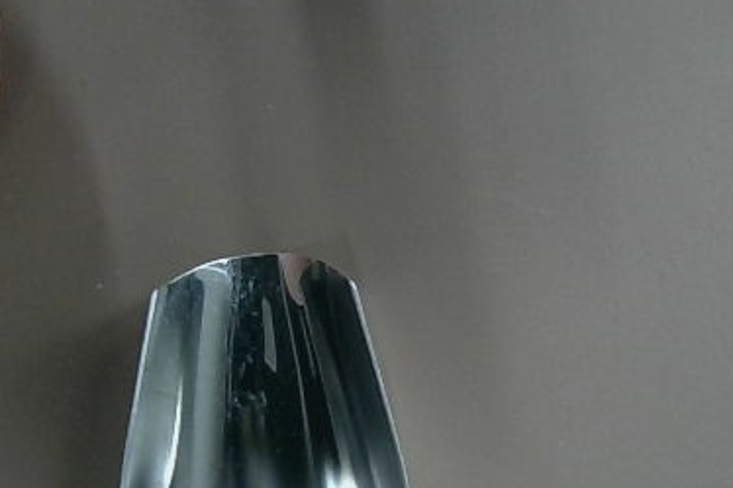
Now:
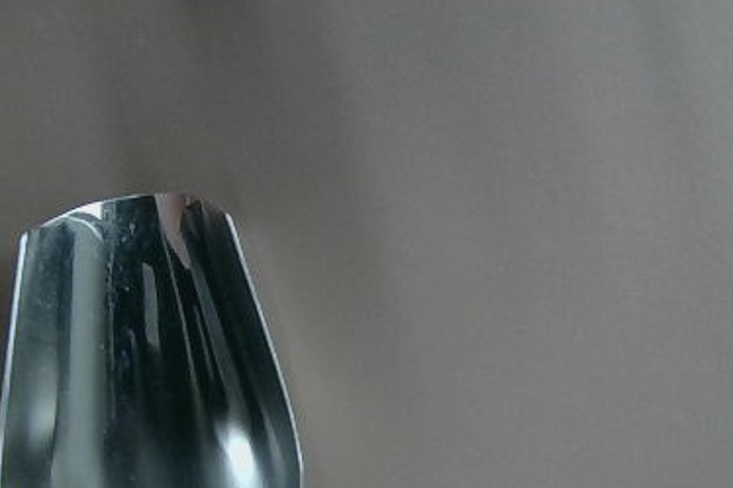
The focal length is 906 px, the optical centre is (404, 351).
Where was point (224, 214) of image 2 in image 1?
[347, 280]
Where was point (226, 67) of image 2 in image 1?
[349, 134]
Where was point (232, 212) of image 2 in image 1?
[354, 277]
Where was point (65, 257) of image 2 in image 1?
[187, 312]
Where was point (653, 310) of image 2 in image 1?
out of view
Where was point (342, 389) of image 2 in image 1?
[444, 449]
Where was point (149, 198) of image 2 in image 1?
[272, 258]
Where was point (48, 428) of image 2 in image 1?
[165, 477]
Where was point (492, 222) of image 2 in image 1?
[600, 293]
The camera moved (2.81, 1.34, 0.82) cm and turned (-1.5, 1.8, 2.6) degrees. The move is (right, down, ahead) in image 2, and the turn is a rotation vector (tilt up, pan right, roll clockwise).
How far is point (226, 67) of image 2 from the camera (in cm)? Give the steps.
In image 1: (349, 134)
Lens distortion: small
With the camera's turn undone = (349, 134) rotated by (1.5, -1.8, -2.6) degrees = (309, 112)
Parallax in x = 309 - 226 = 83 px
Pixels from centre = 309 - 404 = -95 px
Depth = (focal length * move right - pixels from centre * move ahead) / parallax = (906 * 2.81 - (-95) * 0.82) / 83 = (2545.86 - (-77.9)) / 83 = 2623.76 / 83 = 31.6 cm
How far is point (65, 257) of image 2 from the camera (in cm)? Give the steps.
In image 1: (187, 312)
Lens distortion: small
With the camera's turn undone = (187, 312) rotated by (1.5, -1.8, -2.6) degrees = (154, 298)
Parallax in x = 154 - 65 = 89 px
Pixels from centre = 154 - 404 = -250 px
Depth = (focal length * move right - pixels from centre * move ahead) / parallax = (906 * 2.81 - (-250) * 0.82) / 89 = (2545.86 - (-205)) / 89 = 2750.86 / 89 = 30.9 cm
